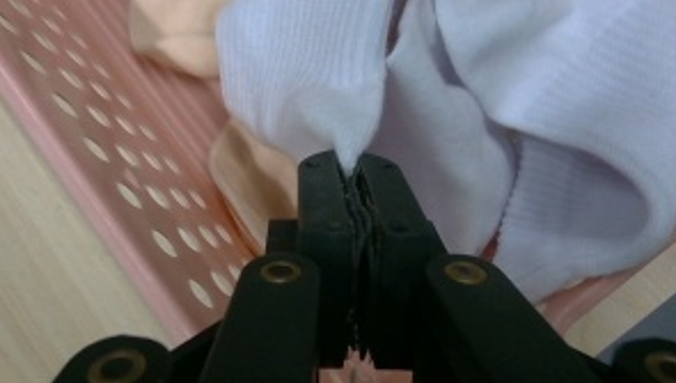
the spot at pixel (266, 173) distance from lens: 176 millimeters
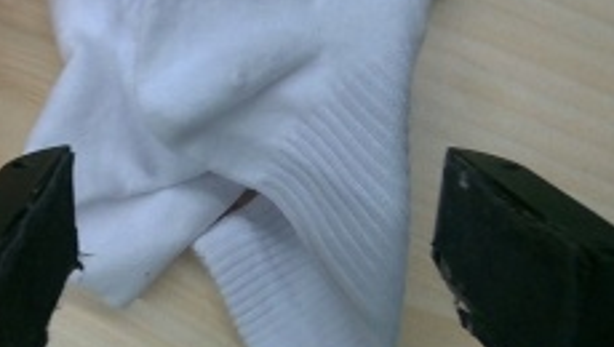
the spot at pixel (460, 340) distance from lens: 188 millimeters
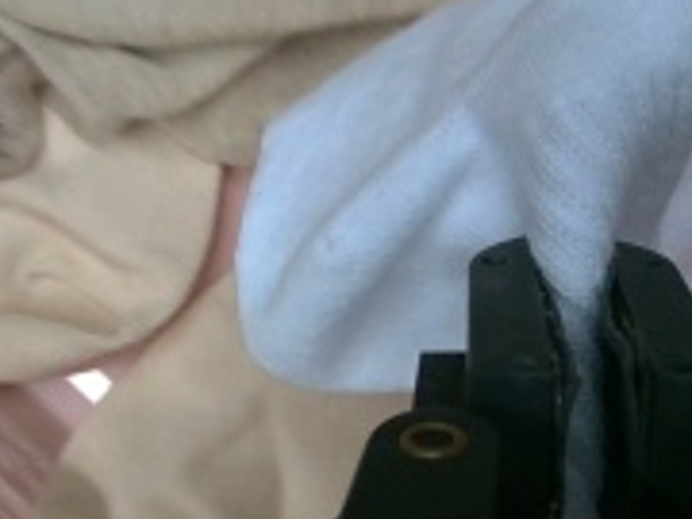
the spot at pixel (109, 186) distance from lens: 197 millimeters
